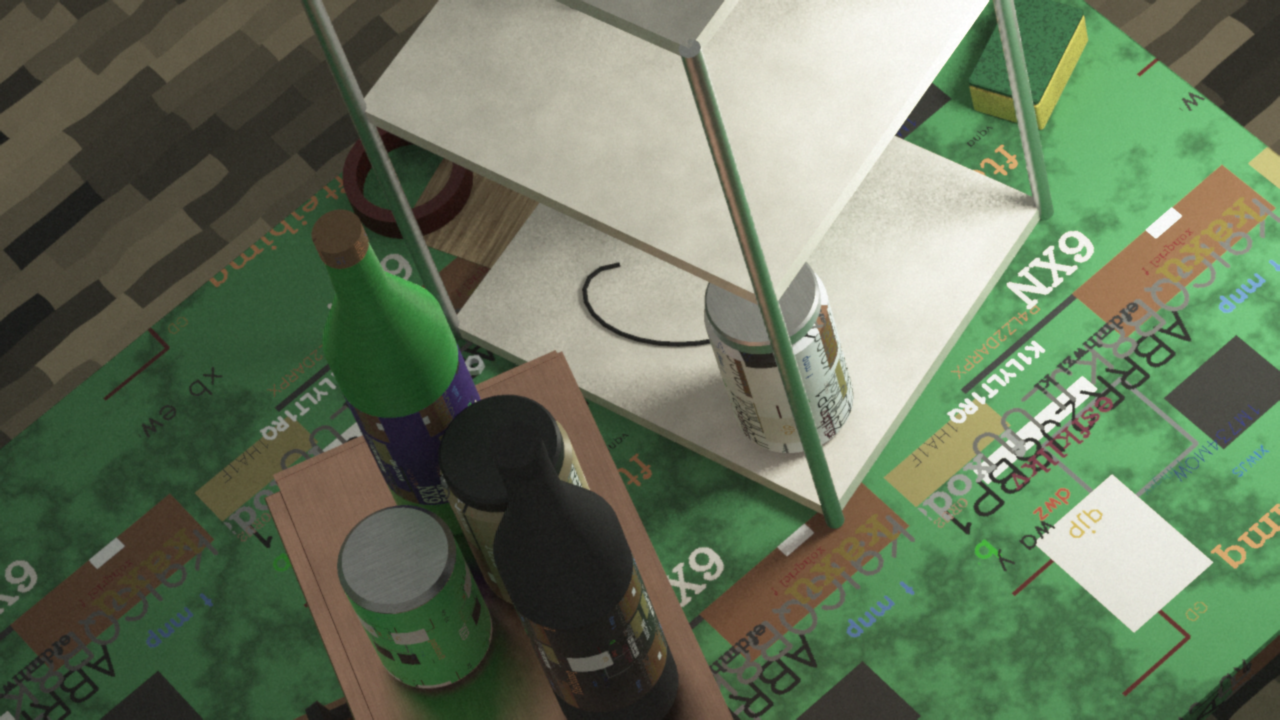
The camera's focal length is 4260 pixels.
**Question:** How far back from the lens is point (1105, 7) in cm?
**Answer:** 409 cm from the camera.

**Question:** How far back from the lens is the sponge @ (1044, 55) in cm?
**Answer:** 318 cm from the camera.

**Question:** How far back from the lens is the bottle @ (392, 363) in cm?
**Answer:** 253 cm from the camera.

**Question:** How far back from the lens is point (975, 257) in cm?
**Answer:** 313 cm from the camera.

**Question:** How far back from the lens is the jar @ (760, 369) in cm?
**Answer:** 297 cm from the camera.

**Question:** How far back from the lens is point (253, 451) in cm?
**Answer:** 318 cm from the camera.

